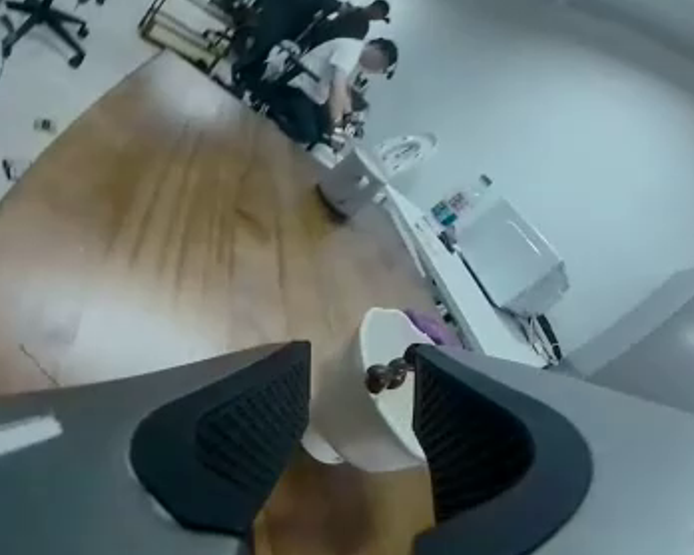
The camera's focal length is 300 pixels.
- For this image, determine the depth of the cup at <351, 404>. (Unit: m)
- 0.163 m
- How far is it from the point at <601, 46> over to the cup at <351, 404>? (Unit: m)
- 2.599 m
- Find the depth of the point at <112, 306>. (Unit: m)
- 0.159 m
